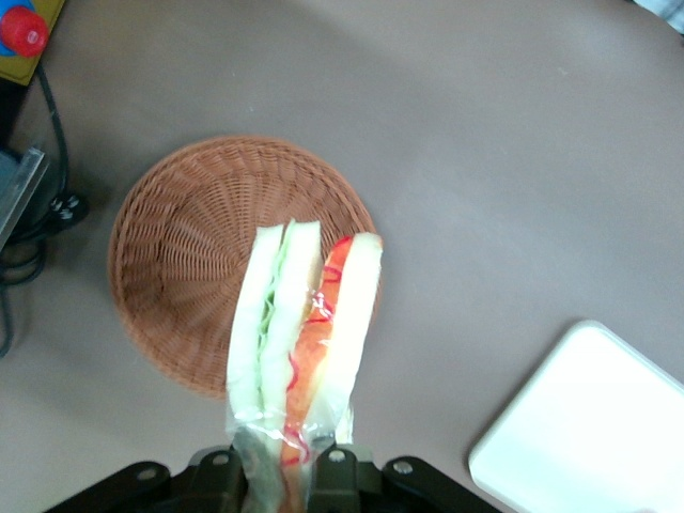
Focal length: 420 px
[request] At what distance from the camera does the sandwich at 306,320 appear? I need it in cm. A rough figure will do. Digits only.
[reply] 14
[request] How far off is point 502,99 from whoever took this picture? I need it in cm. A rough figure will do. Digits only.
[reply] 48
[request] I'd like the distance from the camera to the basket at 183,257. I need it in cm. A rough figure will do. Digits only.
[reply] 47
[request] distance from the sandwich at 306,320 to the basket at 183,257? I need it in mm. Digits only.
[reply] 374
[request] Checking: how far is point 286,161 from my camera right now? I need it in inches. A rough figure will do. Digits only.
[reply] 17
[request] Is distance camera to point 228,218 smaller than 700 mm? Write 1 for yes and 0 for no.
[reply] 1
